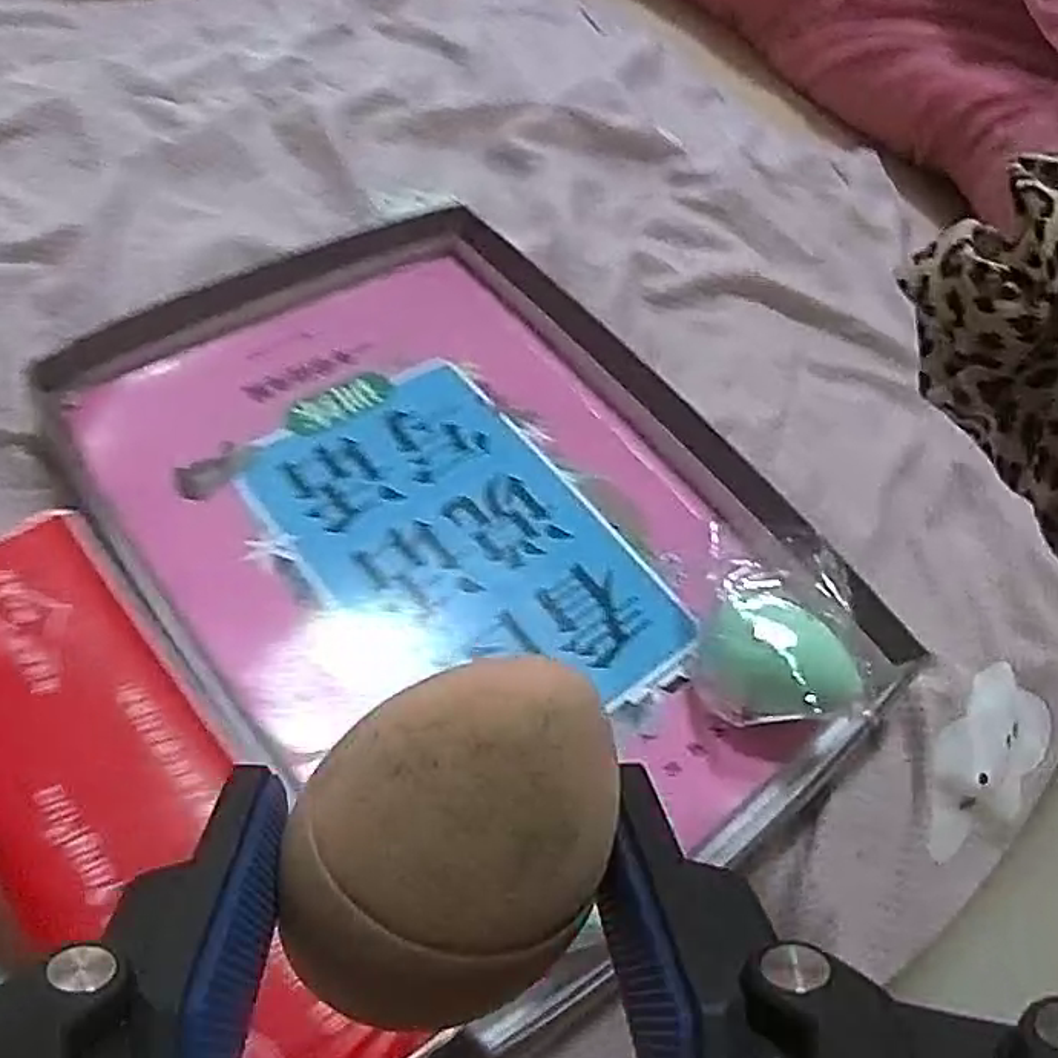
If your eyes travel up the frame, which of the pink book or the tan egg-shaped makeup sponge is the final one they meet? The pink book.
Which way should the gripper drift, right or left, to bump into the dark shallow tray at (312, 272)? Left.
